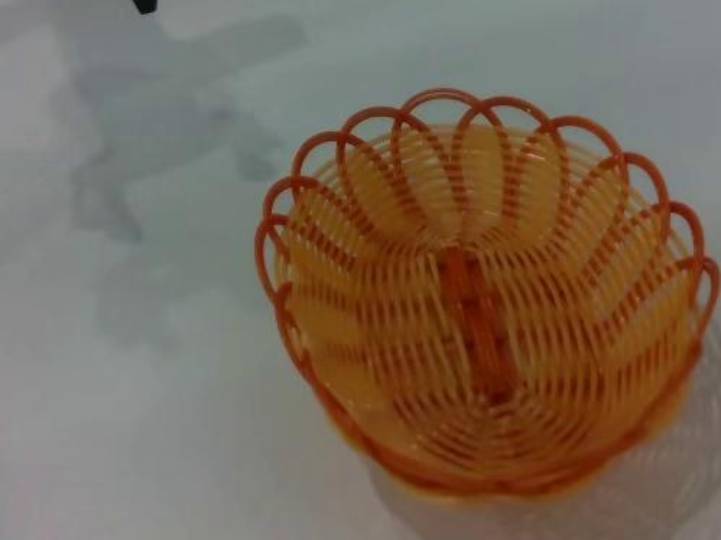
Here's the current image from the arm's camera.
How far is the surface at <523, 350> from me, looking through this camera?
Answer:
300 mm
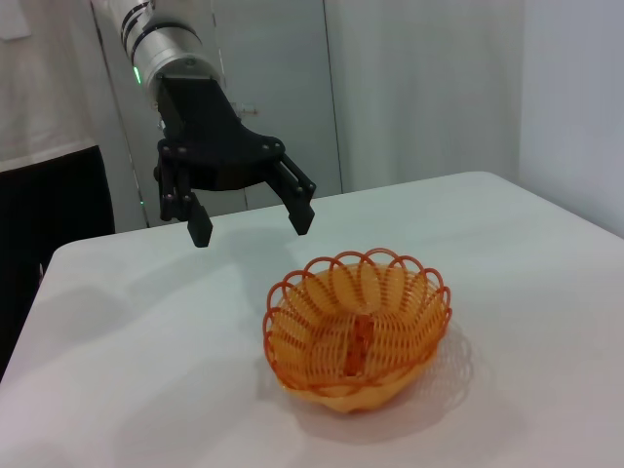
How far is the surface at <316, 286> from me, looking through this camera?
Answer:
522 mm
